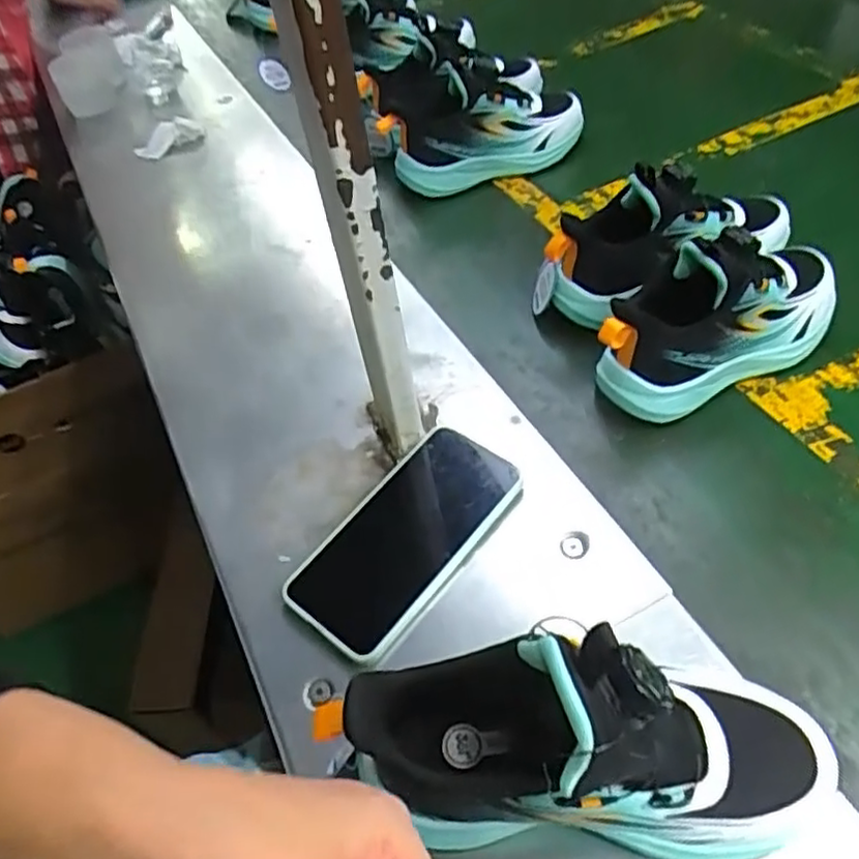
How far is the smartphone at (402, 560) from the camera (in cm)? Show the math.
Edges: (487, 448), (321, 633)
Physical size across the view ≈ 16.0 cm
Apparent size = sqrt((487 - 321)^2 + (633 - 448)^2) = 249 px
Focal length ≈ 700 px
Distance = focal length * physical size / apparent size = 700 * 16.0 / 249 = 45.0 cm
